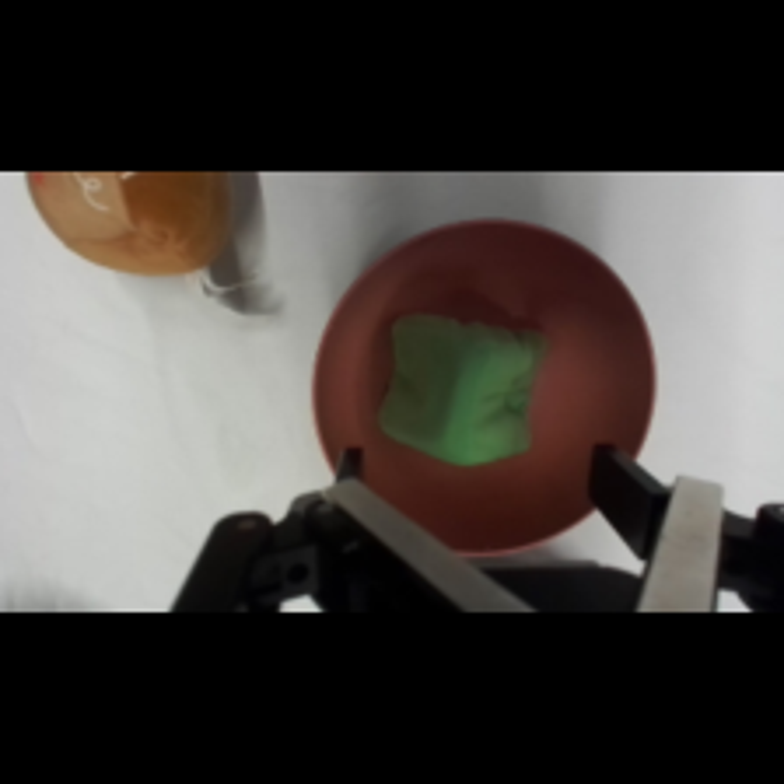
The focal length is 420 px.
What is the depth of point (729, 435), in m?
0.273
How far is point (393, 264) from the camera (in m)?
0.206
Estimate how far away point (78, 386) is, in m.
0.276
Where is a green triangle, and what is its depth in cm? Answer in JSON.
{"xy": [460, 393], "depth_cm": 21.8}
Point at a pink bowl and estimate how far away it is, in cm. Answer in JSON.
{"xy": [603, 334], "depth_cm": 22.5}
